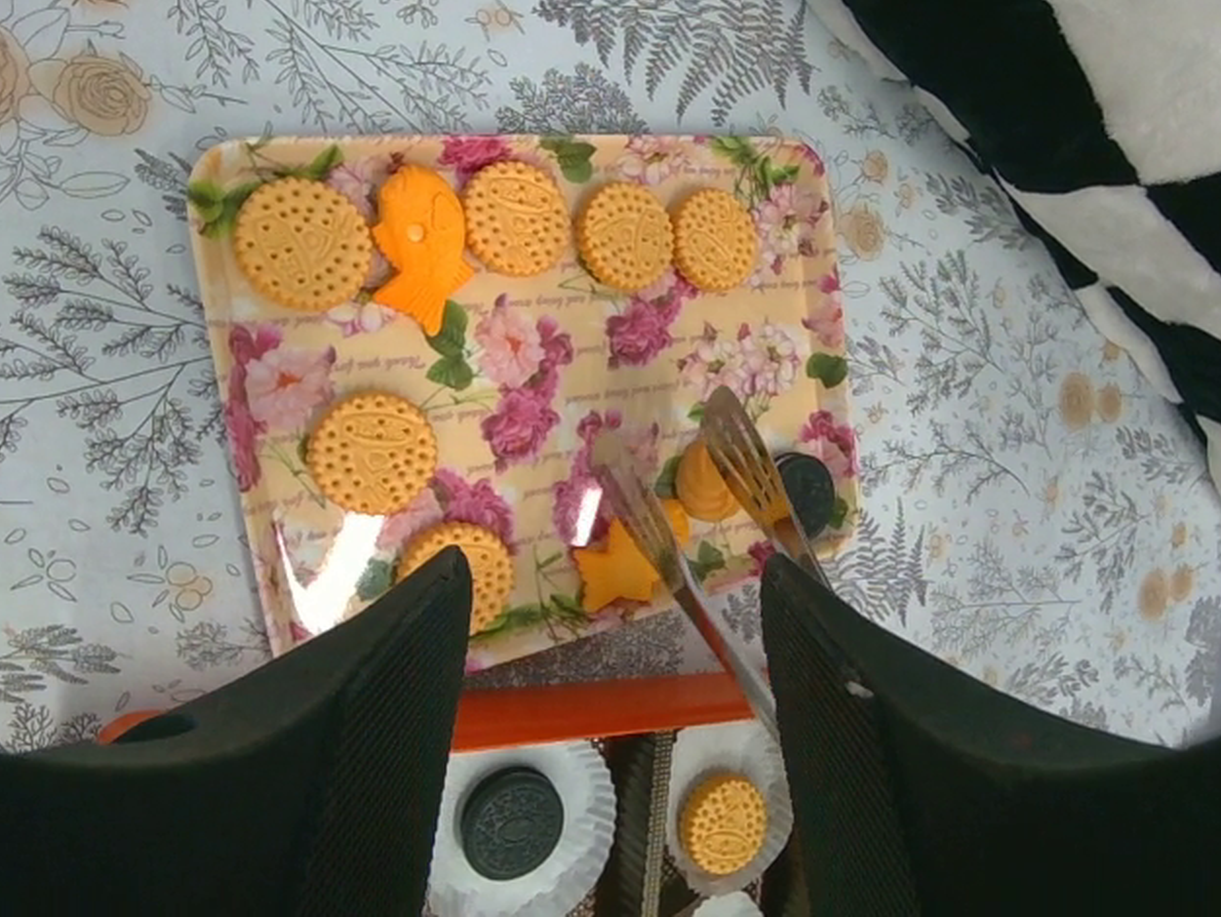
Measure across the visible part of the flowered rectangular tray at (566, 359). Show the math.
Physical size ≈ 21.7 cm
Edges: (505, 138), (551, 647)
Apparent size = sqrt((551 - 505)^2 + (647 - 138)^2) = 511 px
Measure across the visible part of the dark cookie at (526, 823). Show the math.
Physical size ≈ 4.5 cm
Edges: (461, 823), (562, 823)
Apparent size = 562 - 461 = 101 px
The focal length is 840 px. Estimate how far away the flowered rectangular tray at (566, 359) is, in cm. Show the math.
Depth = focal length * physical size / apparent size = 840 * 21.7 / 511 = 35.7 cm
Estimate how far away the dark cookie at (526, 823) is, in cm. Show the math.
Depth = focal length * physical size / apparent size = 840 * 4.5 / 101 = 37.4 cm
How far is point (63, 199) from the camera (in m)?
0.280
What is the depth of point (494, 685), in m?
0.369
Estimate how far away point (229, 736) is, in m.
0.070
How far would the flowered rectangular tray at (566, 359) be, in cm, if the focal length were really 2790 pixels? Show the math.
Depth = focal length * physical size / apparent size = 2790 * 21.7 / 511 = 118.5 cm
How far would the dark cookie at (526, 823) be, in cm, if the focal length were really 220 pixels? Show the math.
Depth = focal length * physical size / apparent size = 220 * 4.5 / 101 = 9.8 cm
